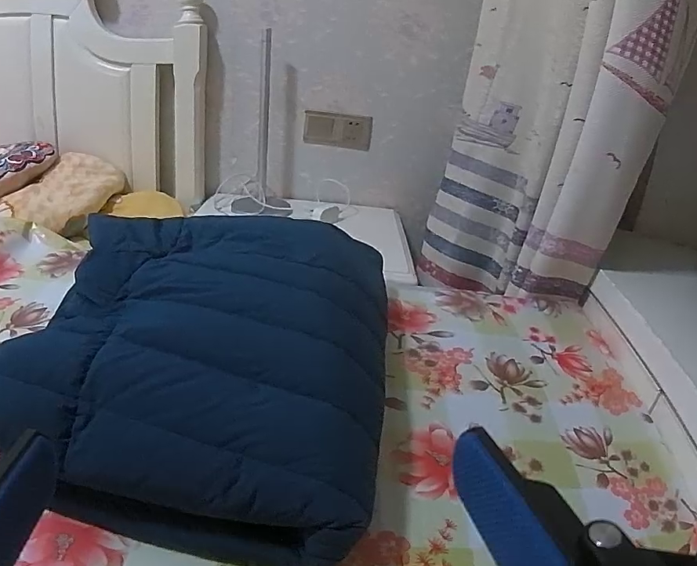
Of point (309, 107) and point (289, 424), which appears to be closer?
point (289, 424)

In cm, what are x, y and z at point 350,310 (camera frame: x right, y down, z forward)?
(0.2, 2.1, 37.0)

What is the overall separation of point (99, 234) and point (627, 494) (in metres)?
0.51

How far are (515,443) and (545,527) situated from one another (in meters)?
0.35

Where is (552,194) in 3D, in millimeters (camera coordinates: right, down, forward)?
(272, -116, 591)

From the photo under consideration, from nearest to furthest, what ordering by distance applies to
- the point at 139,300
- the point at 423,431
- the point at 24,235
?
1. the point at 139,300
2. the point at 423,431
3. the point at 24,235

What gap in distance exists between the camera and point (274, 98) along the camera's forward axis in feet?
3.89

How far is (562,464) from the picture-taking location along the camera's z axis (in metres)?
0.37

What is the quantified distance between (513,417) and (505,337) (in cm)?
14.0

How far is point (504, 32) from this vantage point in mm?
848

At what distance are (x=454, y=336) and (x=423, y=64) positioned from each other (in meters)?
0.87

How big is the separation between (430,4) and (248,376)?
3.710 feet

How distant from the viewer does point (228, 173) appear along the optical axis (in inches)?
50.18

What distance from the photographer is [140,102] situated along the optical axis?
112.8cm

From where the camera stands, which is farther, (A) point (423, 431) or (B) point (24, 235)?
(B) point (24, 235)

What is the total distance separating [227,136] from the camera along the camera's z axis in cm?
122.7

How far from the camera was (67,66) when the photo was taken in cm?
106.6

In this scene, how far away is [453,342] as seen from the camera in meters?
0.52

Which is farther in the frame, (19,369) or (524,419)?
(524,419)

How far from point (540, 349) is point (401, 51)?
35.03 inches

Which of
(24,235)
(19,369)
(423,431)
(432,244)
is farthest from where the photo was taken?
(432,244)

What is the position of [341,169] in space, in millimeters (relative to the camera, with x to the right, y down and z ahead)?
(-13, -303, 1274)

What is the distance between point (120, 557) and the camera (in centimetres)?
24.2
